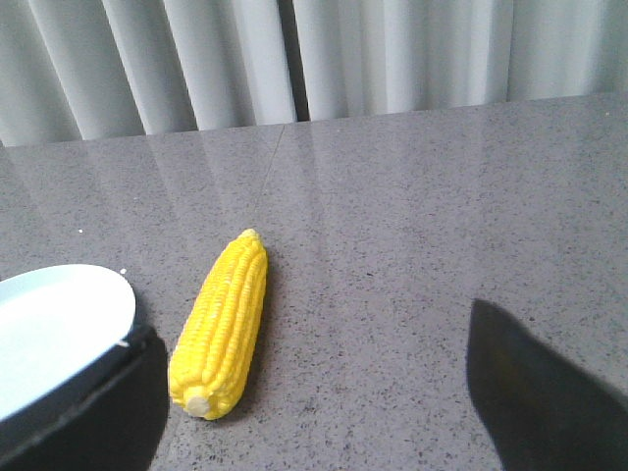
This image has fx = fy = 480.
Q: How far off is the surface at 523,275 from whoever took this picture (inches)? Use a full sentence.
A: The surface at 523,275 appears at a camera distance of 15.1 inches.
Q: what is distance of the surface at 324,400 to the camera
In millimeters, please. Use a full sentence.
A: The z-distance from the camera to the surface at 324,400 is 311 millimeters.
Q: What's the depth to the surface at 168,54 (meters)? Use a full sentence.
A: The surface at 168,54 has a depth from the camera of 0.715 meters.
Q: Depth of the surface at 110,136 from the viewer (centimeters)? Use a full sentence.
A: From where the picture was taken, the surface at 110,136 is about 78.0 centimeters away.
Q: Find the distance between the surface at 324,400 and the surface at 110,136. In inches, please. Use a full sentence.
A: The 3D distance between the surface at 324,400 and the surface at 110,136 comes to 24.7 inches.
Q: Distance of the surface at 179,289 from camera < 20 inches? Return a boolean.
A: True
